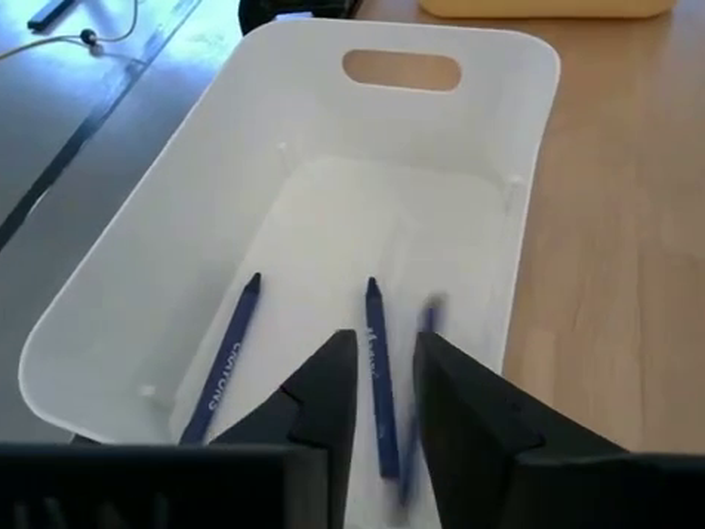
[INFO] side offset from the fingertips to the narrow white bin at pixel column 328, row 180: Left by 2 centimetres.
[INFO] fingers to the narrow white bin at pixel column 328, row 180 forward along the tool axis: 18 centimetres.
